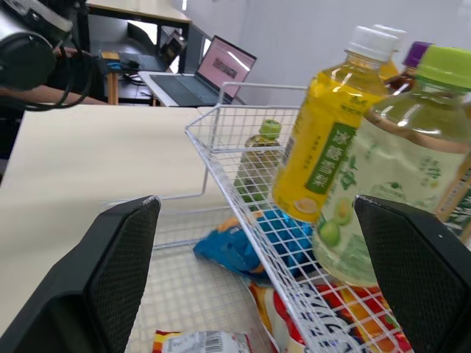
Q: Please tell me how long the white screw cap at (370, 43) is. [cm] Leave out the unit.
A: 2.8
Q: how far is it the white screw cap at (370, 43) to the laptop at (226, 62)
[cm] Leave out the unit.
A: 111.2
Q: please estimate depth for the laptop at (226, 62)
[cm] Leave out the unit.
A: 121.3
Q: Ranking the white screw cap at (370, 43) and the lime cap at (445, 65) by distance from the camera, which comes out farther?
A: white screw cap
